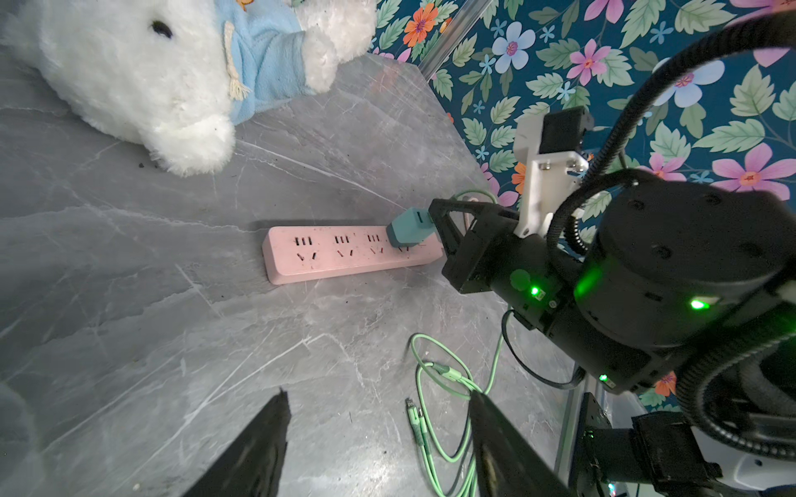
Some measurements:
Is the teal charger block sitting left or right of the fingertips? right
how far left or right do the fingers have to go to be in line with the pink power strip 7.2 centimeters left
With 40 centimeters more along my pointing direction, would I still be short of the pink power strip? no
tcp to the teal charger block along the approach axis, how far 22.0 centimeters
